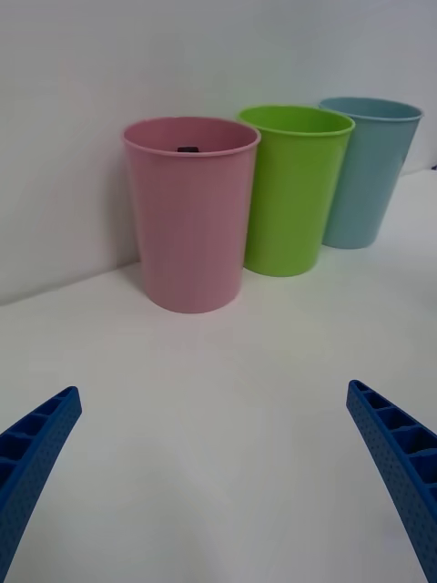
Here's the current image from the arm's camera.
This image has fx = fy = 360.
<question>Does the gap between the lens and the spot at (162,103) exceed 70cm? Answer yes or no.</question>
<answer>no</answer>
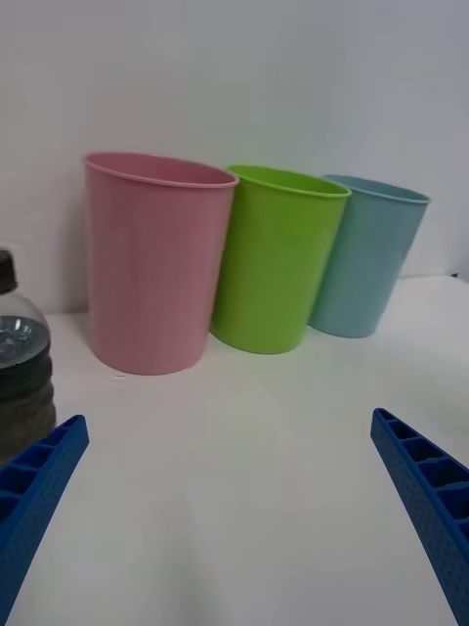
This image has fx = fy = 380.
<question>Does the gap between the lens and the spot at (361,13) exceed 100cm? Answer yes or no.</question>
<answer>no</answer>
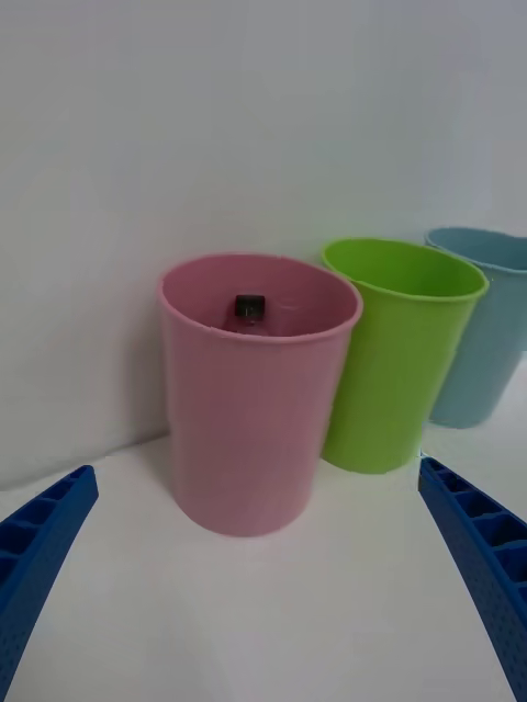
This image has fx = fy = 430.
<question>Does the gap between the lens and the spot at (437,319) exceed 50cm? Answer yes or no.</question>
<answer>no</answer>
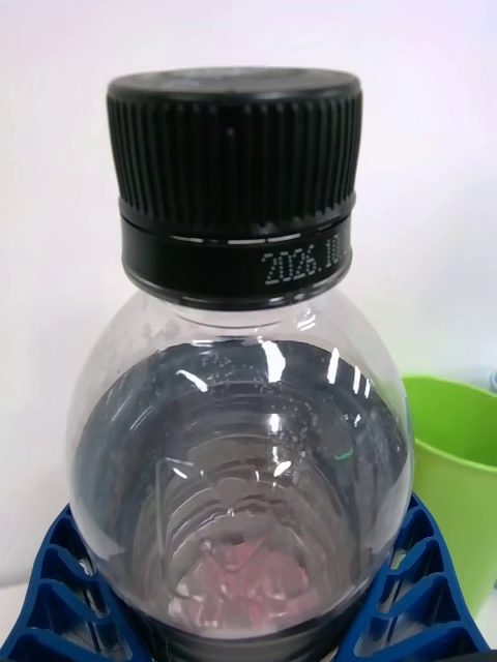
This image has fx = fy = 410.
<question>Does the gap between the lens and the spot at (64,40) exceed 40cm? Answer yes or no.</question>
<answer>no</answer>
